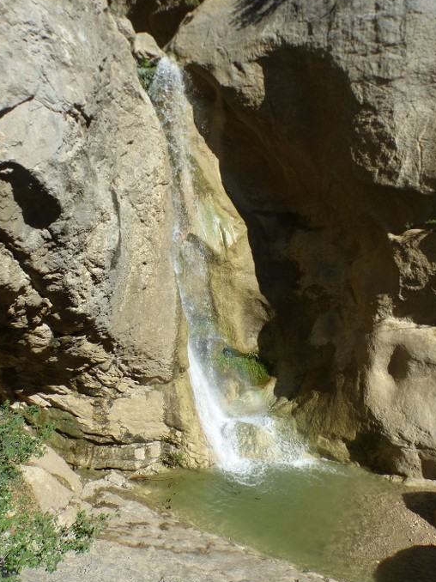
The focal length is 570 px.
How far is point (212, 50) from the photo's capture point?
866cm

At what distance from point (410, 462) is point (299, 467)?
1367 millimetres

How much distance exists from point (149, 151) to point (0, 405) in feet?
11.0

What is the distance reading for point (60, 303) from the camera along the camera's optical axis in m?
5.65

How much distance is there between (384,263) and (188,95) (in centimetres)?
411

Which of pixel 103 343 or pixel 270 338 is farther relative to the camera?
pixel 270 338

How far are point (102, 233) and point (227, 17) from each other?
4955 mm

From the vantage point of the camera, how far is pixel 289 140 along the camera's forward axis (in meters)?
8.40

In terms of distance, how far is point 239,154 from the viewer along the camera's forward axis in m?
9.27

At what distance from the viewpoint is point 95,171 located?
5674 millimetres

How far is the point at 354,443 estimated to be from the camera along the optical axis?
736cm

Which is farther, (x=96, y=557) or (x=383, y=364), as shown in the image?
(x=383, y=364)

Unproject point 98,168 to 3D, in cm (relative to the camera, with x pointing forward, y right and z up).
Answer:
(579, -122, 124)

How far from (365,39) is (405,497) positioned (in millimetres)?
5665

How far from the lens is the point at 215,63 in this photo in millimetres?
8637

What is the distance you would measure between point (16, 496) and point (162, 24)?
9.08m

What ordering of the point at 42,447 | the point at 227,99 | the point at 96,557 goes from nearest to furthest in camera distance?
the point at 96,557 < the point at 42,447 < the point at 227,99

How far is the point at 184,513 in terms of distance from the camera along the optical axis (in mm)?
6160

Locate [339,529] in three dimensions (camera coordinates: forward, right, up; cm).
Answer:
(601, 127, -248)

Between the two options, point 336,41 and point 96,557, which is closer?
point 96,557

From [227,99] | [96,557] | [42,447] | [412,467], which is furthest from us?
[227,99]

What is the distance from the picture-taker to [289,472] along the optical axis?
717 cm

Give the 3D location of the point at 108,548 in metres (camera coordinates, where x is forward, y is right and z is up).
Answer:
(4.88, -0.92, -2.16)
